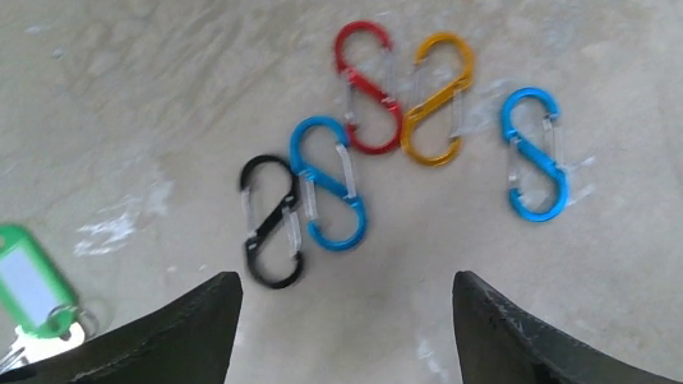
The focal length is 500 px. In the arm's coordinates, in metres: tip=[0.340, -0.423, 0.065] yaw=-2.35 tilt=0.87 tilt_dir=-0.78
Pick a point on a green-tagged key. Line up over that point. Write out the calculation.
Green-tagged key: pixel (18, 272)
Where the gripper would land: (350, 269)
Gap right in the image ≈ -0.127 m
Gap up in the image ≈ -0.001 m
Image right, in the arm's axes = (cos(yaw), sin(yaw)) = (cos(-2.35), sin(-2.35)) = (-0.703, -0.711)
Image up, in the arm's axes = (-sin(yaw), cos(yaw)) = (0.711, -0.703)
Move = gap right × image right + gap up × image up = -0.127 × (-0.703, -0.711) + (-0.001) × (0.711, -0.703) = (0.089, 0.091) m
New position = tip + move = (0.340, -0.423) + (0.089, 0.091) = (0.429, -0.332) m
Distance to move = √(0.089² + 0.091²) = 0.127 m
Lined up before the move (within 0.02 m)? 0.127 ≥ 0.02, so no
